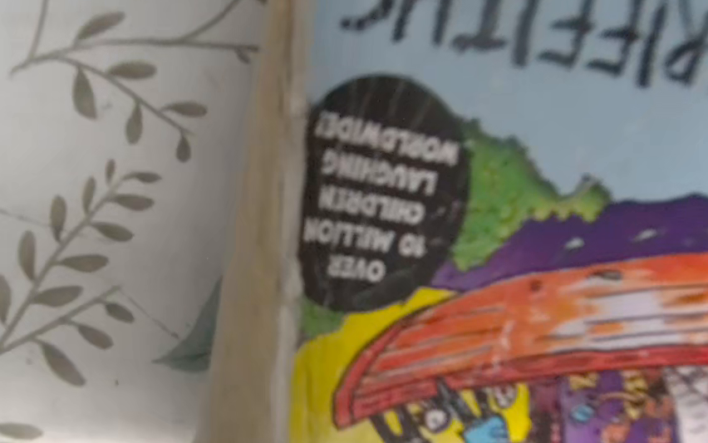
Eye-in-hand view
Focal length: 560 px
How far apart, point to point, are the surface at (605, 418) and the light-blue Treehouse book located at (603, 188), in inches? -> 1.7 in
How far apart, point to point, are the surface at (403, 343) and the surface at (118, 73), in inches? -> 2.7 in
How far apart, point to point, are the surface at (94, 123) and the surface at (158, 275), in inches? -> 1.1 in
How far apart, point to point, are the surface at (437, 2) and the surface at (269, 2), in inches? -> 1.1 in
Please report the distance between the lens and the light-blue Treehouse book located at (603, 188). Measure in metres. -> 0.115 m
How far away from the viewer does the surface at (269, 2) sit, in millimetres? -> 98 mm
